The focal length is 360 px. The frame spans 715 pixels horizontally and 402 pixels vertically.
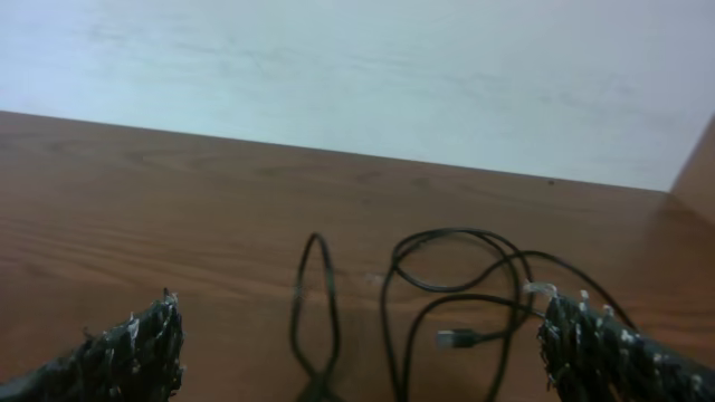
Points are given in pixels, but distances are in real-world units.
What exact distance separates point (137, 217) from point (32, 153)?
0.231 meters

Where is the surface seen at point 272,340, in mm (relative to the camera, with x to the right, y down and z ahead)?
(-65, 111, 286)

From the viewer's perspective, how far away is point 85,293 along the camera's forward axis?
0.985 ft

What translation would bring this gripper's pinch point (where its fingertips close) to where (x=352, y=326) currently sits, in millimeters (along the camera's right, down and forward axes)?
(-1, 73, 211)

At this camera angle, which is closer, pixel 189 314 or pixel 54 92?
pixel 189 314

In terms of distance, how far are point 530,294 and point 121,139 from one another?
1.981ft

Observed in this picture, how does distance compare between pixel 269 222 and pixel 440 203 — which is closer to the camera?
pixel 269 222

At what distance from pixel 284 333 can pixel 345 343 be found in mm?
50

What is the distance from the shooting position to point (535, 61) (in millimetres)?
544

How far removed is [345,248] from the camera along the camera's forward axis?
0.397 metres

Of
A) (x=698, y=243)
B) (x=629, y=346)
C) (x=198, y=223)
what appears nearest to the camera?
(x=629, y=346)

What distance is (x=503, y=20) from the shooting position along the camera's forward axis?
51.6 cm

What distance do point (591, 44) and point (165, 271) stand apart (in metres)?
0.634

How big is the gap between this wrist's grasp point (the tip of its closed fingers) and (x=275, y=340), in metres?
0.215

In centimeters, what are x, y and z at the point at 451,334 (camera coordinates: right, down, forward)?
(8.4, 11.6, 31.0)

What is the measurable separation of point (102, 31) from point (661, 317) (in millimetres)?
795

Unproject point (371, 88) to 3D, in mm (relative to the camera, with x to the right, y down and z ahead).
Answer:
(27, -172, 562)

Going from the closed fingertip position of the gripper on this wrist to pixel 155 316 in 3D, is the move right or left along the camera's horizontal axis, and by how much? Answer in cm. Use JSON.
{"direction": "left", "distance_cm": 4.8}

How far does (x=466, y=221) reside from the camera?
0.476 meters

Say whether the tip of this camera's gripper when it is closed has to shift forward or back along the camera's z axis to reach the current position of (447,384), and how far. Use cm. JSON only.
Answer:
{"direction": "forward", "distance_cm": 17.6}

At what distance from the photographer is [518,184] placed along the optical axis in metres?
0.601

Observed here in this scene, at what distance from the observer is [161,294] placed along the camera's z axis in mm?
310

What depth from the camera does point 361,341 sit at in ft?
0.967

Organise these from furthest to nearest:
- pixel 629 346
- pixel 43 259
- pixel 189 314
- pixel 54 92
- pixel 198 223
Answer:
pixel 54 92 > pixel 198 223 > pixel 43 259 > pixel 189 314 > pixel 629 346

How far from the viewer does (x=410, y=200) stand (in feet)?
1.668

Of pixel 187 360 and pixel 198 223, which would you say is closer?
pixel 187 360

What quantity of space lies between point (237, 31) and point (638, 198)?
0.702m
